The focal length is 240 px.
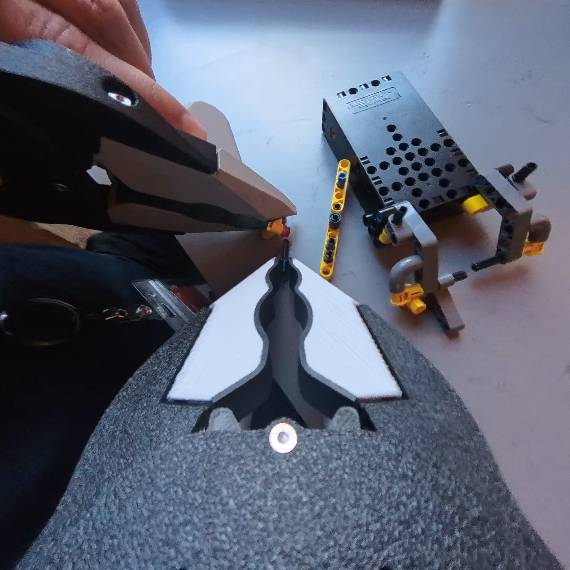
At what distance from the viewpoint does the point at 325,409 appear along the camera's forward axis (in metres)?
0.07

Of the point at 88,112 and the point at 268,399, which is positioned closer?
the point at 88,112

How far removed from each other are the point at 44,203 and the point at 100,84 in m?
0.07

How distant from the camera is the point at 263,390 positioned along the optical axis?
0.240 ft

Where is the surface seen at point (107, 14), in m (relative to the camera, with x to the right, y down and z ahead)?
(-0.067, -0.102, 0.090)

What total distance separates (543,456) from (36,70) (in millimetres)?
240

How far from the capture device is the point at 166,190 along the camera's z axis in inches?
4.33

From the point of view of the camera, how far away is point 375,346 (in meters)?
0.08

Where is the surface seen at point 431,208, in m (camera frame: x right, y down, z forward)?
(0.080, -0.042, 0.131)

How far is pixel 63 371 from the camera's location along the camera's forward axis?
0.14 metres

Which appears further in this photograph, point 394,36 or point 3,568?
point 394,36

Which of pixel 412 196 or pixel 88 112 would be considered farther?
pixel 412 196

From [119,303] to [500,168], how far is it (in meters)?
0.25

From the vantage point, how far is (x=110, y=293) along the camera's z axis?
0.580 ft

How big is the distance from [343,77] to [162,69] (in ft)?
0.57

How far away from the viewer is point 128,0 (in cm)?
10.2

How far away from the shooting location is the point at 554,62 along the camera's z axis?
7.09 inches

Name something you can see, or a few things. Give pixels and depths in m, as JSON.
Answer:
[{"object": "black perforated box", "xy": [401, 148], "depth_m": 0.147}, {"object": "yellow holed beam", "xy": [339, 195], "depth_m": 0.153}, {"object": "thin black pin", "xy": [284, 251], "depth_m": 0.155}]
